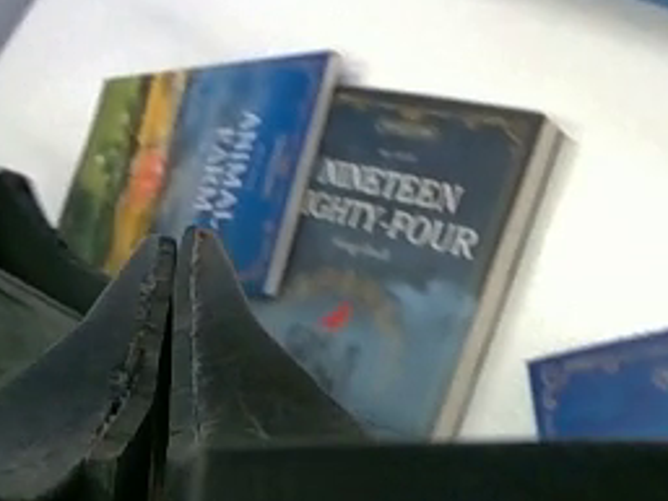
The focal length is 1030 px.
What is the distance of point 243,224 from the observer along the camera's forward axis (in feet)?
1.846

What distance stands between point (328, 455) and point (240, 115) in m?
0.569

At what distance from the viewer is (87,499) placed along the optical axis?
0.058 metres

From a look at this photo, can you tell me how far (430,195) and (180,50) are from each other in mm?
247

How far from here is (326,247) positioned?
0.533 meters

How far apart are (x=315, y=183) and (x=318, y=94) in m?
0.050

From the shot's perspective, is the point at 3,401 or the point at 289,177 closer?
the point at 3,401

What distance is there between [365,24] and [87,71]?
23.8cm

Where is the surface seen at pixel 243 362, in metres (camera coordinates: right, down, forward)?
(-0.008, 0.010, 0.095)

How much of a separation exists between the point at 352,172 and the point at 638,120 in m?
0.142

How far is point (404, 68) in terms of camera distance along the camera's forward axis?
565mm

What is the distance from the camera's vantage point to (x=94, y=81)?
71.4cm

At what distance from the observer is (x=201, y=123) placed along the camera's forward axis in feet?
2.020

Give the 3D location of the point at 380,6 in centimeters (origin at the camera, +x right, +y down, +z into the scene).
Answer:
(2.7, -14.1, 58.9)

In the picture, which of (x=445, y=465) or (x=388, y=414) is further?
(x=388, y=414)

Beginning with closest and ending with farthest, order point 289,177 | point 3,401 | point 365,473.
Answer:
point 365,473
point 3,401
point 289,177

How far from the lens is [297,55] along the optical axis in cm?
58.2

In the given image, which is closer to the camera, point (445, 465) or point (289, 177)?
point (445, 465)

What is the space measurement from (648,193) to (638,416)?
0.105 m

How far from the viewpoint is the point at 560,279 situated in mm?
482

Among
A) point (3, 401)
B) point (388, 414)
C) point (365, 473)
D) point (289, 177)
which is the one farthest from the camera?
point (289, 177)

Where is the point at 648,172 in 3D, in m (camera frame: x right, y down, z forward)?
(0.139, -0.036, 0.474)

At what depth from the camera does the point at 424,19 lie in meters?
0.568
